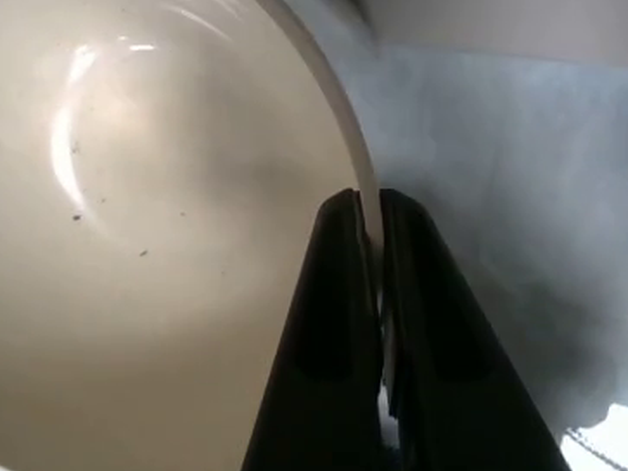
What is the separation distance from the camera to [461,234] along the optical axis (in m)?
0.699

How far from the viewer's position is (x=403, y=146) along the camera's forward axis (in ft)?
2.287

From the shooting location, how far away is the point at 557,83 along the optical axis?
63.5 centimetres

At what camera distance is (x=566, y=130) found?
2.118 ft

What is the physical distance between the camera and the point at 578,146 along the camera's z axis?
2.114 ft

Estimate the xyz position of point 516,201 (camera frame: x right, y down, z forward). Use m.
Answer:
(0.243, -0.040, 0.674)

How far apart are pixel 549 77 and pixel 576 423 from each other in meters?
0.431

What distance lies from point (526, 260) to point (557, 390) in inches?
6.85

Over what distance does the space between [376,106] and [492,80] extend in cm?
14.0

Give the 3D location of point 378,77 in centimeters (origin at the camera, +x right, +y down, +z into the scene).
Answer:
(7.8, -19.4, 68.8)

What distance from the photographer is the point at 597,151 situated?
641 millimetres

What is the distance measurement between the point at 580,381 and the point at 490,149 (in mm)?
311

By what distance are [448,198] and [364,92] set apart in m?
0.168

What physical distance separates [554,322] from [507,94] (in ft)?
0.931

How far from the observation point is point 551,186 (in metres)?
0.660

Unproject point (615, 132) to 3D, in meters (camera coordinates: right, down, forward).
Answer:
(0.343, -0.117, 0.630)

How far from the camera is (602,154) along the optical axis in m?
0.639

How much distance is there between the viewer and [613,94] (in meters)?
0.622
